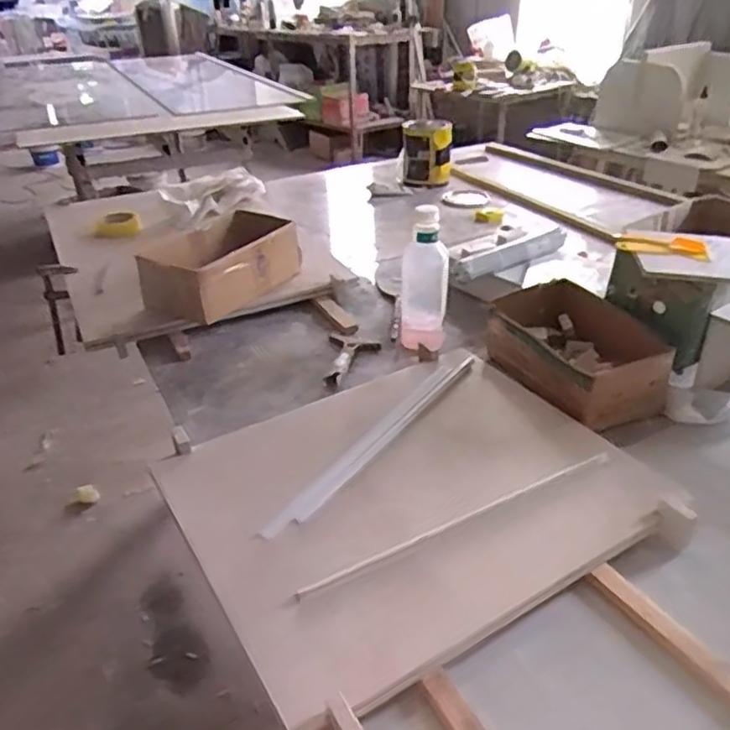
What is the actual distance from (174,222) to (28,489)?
1079mm

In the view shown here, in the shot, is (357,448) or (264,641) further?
(357,448)

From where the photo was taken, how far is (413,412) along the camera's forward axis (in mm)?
931

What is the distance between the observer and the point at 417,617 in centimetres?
64.1

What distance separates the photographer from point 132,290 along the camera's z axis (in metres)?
1.23

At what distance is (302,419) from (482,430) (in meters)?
0.26

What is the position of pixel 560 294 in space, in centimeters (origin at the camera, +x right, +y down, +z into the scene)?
(32.5, -11.8, 108.6)

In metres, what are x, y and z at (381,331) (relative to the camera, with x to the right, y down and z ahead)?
(0.031, -0.063, 1.246)

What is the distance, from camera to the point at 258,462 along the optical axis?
2.797 ft

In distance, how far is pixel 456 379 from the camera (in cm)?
100.3

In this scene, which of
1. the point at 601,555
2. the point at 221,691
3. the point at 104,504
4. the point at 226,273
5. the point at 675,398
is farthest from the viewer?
the point at 104,504

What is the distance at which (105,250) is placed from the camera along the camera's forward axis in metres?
1.48

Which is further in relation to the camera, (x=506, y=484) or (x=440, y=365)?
(x=440, y=365)

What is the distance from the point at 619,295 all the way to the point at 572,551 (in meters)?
0.48

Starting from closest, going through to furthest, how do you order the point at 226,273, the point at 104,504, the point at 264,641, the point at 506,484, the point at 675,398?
the point at 264,641, the point at 506,484, the point at 675,398, the point at 226,273, the point at 104,504

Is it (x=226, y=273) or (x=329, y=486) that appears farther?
(x=226, y=273)

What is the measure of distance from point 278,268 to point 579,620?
850mm

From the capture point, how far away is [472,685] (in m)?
0.62

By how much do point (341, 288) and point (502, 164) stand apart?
47.83 inches

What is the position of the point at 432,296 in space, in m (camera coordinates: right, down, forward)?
(0.117, -0.119, 1.131)

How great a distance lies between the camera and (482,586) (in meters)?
0.67

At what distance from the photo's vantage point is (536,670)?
0.64m

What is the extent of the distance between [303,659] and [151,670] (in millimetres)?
1137
